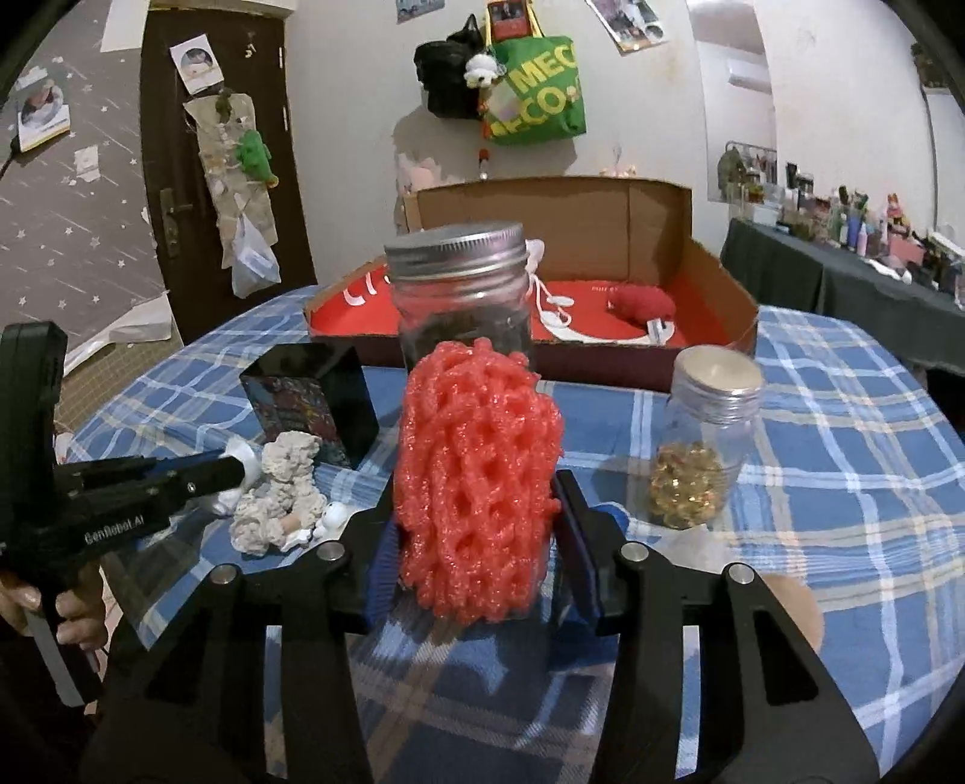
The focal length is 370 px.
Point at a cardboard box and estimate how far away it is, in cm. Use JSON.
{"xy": [614, 230], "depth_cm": 41.5}
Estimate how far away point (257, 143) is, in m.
1.07
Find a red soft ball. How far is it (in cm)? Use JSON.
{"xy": [480, 439], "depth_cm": 9.1}
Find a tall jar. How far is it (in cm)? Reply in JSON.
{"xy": [460, 281], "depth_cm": 12.4}
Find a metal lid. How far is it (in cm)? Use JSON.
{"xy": [460, 249], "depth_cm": 11.9}
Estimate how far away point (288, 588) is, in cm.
6.2
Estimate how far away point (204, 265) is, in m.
1.08
